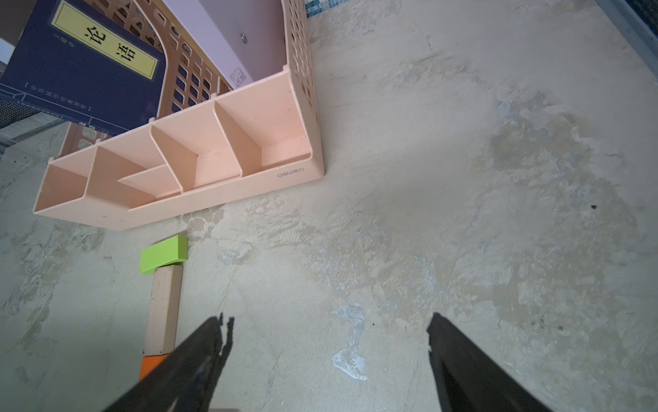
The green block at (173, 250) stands 1.6 cm high.
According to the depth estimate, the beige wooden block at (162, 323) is 26.2 cm from the camera.
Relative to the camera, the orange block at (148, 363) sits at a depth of 25.3 cm.
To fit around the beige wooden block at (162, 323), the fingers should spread 3.4 cm.
